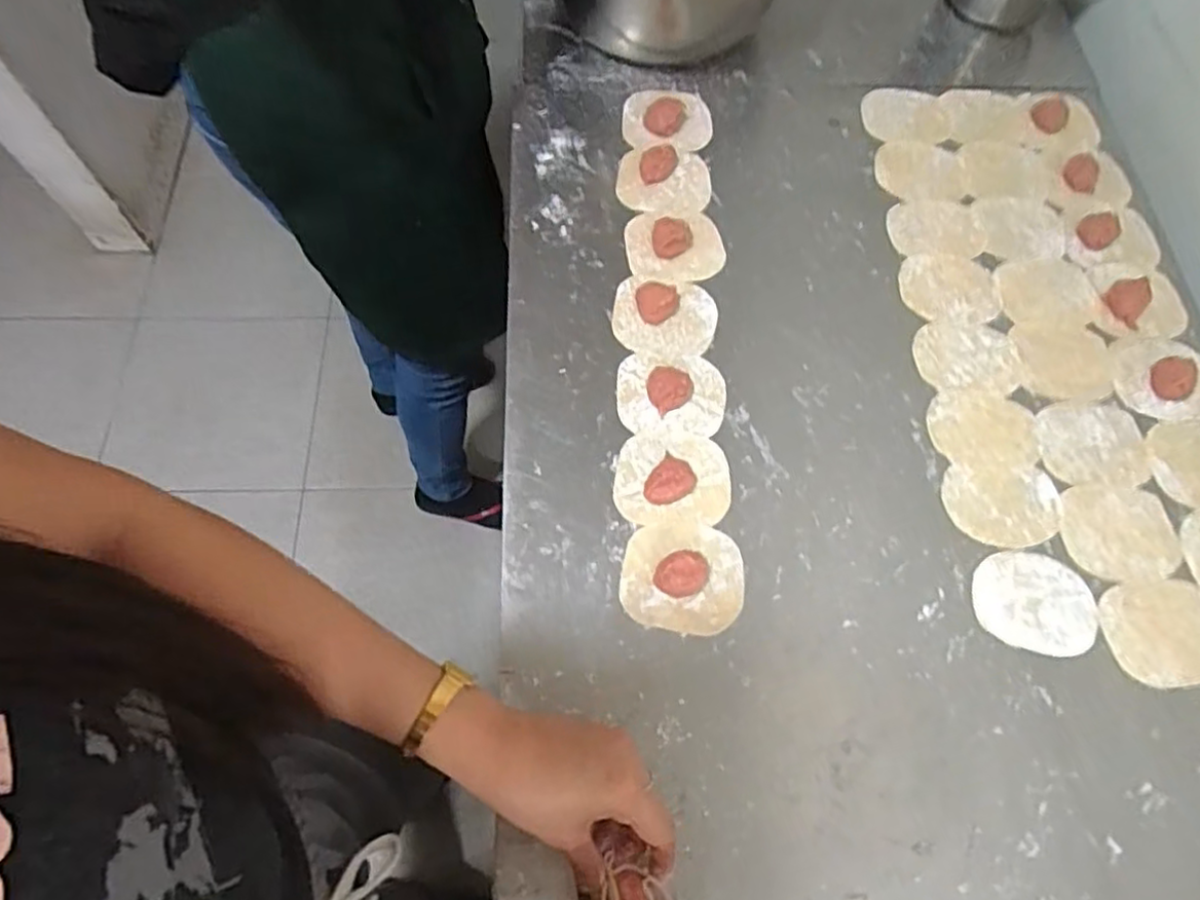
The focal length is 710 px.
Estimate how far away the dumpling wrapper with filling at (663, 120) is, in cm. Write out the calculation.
Endpoints: (621, 118), (713, 124)
Physical size ~ 8.9 cm
Size in the image = sqrt((713 - 621)**2 + (124 - 118)**2) = 92 px
Depth = focal length * physical size / size in the image = 710 * 8.9 / 92 = 68.7 cm
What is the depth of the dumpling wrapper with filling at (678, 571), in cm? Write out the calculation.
Endpoints: (619, 579), (744, 579)
Physical size ~ 8.8 cm
Size in the image = 744 - 619 = 125 px
Depth = focal length * physical size / size in the image = 710 * 8.8 / 125 = 50.0 cm
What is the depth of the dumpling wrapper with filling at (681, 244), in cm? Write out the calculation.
Endpoints: (624, 247), (724, 247)
Physical size ~ 8.8 cm
Size in the image = 724 - 624 = 100 px
Depth = focal length * physical size / size in the image = 710 * 8.8 / 100 = 62.5 cm
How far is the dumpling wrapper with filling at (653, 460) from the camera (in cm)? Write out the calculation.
Endpoints: (613, 483), (731, 482)
Physical size ~ 8.8 cm
Size in the image = sqrt((731 - 613)**2 + (483 - 482)**2) = 118 px
Depth = focal length * physical size / size in the image = 710 * 8.8 / 118 = 52.9 cm
